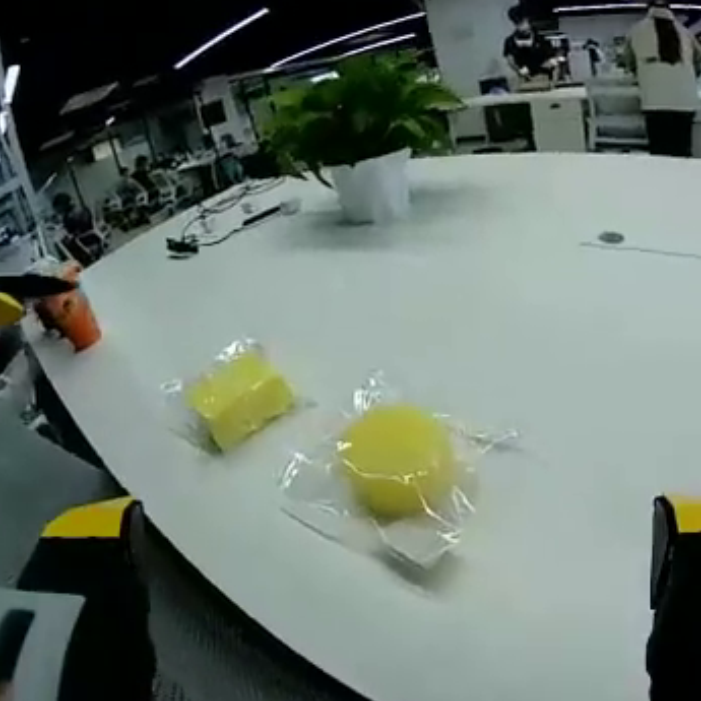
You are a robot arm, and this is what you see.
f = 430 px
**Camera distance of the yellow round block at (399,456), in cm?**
Depth: 26.8 cm.

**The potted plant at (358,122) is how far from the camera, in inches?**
I'd estimate 26.5 in.

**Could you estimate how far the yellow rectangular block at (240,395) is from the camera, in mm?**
It's roughly 362 mm from the lens.

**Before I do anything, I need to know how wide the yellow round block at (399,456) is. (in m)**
It's about 0.076 m across.

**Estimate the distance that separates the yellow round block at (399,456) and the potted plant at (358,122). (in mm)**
Estimated: 588 mm.

